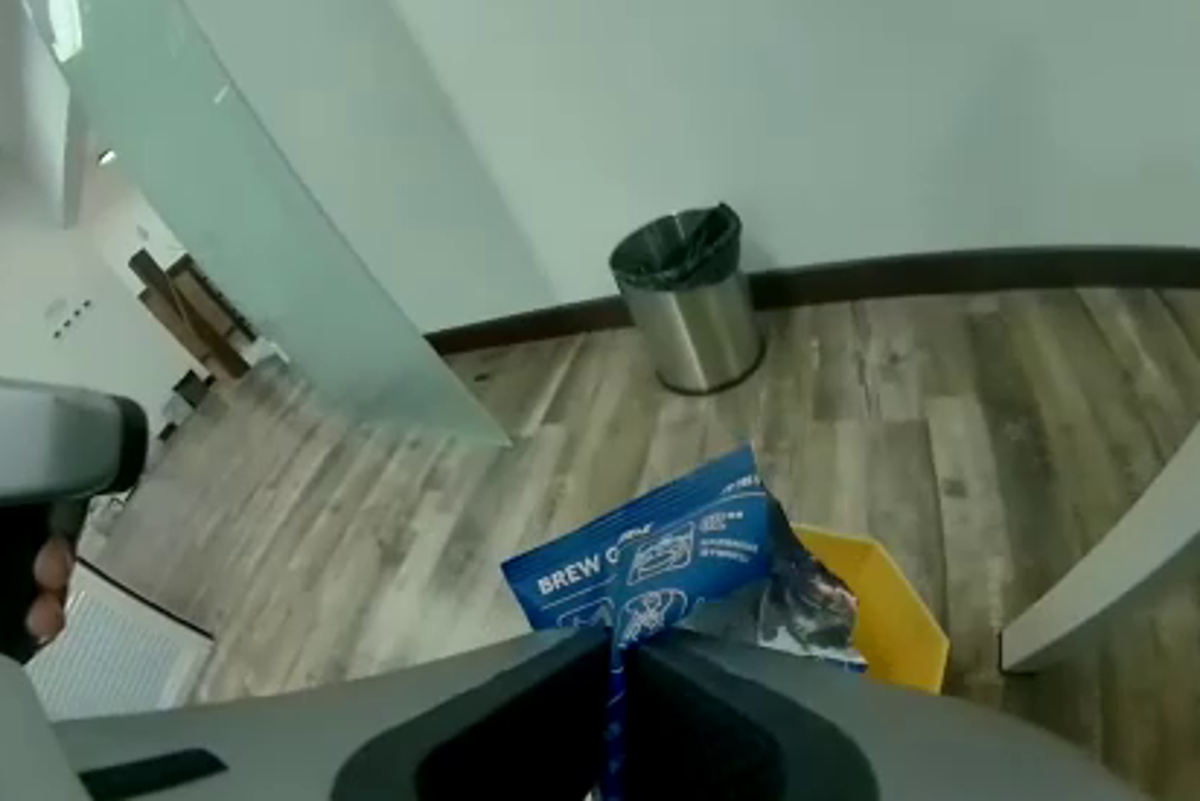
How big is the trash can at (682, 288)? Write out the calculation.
Real span ≈ 35.3 cm
Endpoints: (669, 217), (702, 391)
Span in the image = √((702 − 669)² + (391 − 217)²) = 177 px
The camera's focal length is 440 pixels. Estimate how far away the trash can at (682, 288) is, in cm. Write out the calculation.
Distance from the camera = focal length × real span ÷ span in the image = 440 × 35.3 ÷ 177 = 87.8 cm
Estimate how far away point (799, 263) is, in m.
0.881
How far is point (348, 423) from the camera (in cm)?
143.2
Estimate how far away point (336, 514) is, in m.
1.104
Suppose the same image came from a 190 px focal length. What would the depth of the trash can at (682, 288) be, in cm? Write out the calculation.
Distance from the camera = focal length × real span ÷ span in the image = 190 × 35.3 ÷ 177 = 37.9 cm
